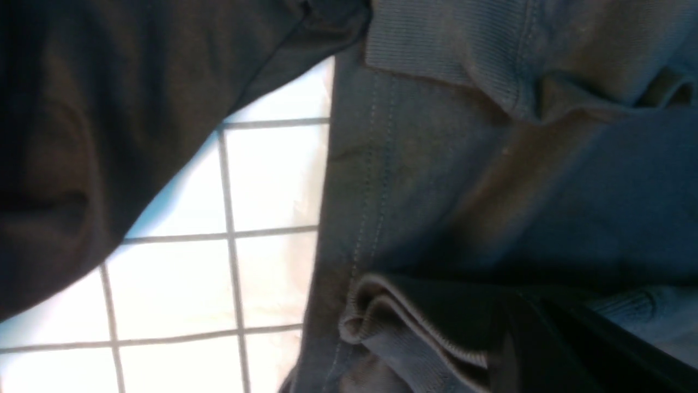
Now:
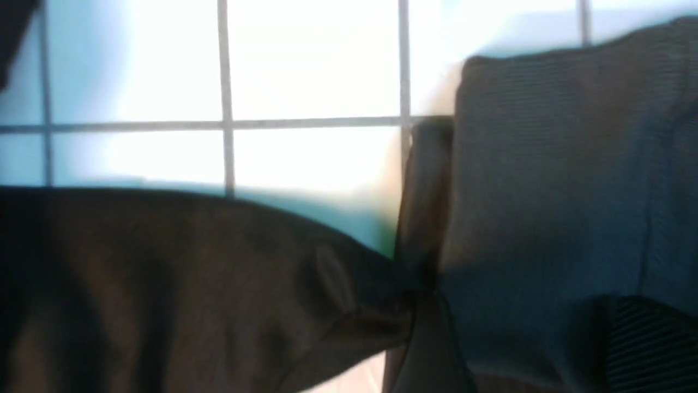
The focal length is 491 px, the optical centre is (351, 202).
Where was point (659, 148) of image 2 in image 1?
out of view
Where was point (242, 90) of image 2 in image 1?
out of view
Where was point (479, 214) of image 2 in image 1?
out of view
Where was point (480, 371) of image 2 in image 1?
[403, 73]
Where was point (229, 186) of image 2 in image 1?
out of view
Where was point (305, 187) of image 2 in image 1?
out of view
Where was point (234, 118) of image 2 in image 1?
out of view
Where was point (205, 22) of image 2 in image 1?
out of view
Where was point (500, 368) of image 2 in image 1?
[418, 68]
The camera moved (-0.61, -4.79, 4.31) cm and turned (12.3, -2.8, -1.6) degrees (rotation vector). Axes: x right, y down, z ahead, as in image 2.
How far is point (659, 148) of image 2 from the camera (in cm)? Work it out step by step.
Match in image 1: out of view, so can't triangulate
Depth ≈ 11.9 cm
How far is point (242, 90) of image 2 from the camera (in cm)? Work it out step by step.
Match in image 1: out of view, so can't triangulate
Depth ≈ 12.5 cm
